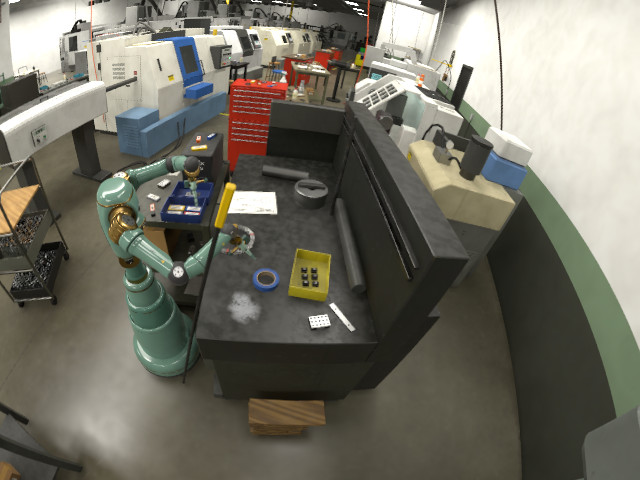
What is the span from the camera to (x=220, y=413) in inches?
60.51

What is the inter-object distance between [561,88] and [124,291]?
4.62 metres

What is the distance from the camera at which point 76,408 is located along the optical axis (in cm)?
123.0

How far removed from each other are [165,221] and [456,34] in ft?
30.68

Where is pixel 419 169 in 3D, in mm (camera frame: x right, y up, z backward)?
(840, 595, -2328)

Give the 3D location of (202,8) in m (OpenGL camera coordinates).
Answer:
(-4.751, 9.360, -8.571)

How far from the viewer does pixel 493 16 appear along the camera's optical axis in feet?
12.84

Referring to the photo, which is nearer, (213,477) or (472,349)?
(213,477)

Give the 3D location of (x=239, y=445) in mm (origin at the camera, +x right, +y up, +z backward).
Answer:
(-482, -1231, -1410)

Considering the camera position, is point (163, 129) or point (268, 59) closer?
point (163, 129)

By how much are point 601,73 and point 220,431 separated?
4059mm

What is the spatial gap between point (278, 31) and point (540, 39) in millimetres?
9711

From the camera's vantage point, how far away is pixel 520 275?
2.44 m

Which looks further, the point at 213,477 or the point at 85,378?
the point at 85,378

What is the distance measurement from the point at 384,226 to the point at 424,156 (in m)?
1.52

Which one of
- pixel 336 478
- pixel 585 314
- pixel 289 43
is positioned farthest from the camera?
pixel 289 43

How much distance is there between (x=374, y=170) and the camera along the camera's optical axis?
1301 mm

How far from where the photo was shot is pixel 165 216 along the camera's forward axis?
4.660 feet

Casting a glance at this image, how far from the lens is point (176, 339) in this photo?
5.002 feet

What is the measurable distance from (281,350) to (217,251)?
455 millimetres

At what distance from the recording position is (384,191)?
1.17 meters

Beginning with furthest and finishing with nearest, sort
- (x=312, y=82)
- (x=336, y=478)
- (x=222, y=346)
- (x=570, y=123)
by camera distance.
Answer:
(x=312, y=82)
(x=570, y=123)
(x=336, y=478)
(x=222, y=346)

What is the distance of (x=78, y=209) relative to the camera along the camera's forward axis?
255.5 centimetres
